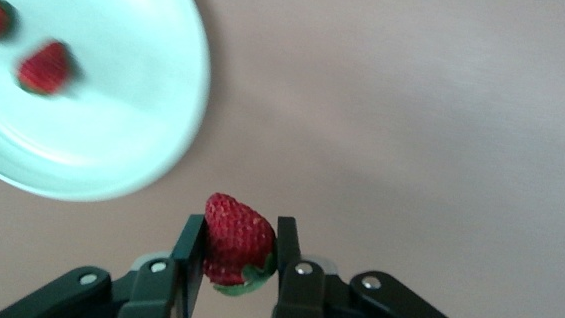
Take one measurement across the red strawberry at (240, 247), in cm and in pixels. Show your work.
Real size ≈ 3.3 cm
Edge pixels: (239, 294), (241, 203)
Size in pixels = √((241 − 239)² + (294 − 203)²) = 91 px
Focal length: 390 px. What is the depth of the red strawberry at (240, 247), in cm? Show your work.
Depth = focal length × real size / size in pixels = 390 × 3.3 / 91 = 14.1 cm
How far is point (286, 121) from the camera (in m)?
0.281
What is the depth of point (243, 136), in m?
0.285
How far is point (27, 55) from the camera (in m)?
0.250
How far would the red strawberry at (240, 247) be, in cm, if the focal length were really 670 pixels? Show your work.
Depth = focal length × real size / size in pixels = 670 × 3.3 / 91 = 24.3 cm
